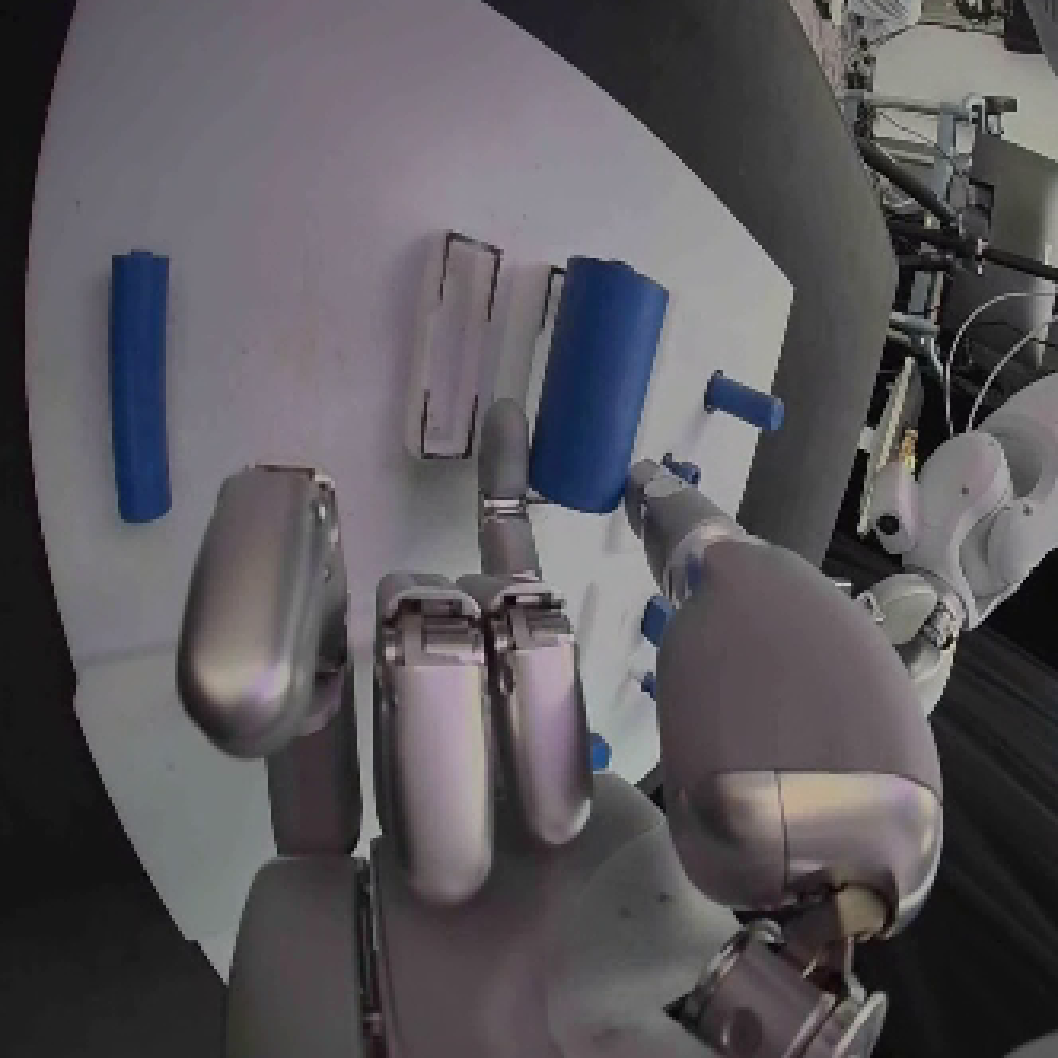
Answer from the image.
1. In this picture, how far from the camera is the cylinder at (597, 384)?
The depth is 11.6 cm.
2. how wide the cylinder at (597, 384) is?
Just about 2.9 cm.
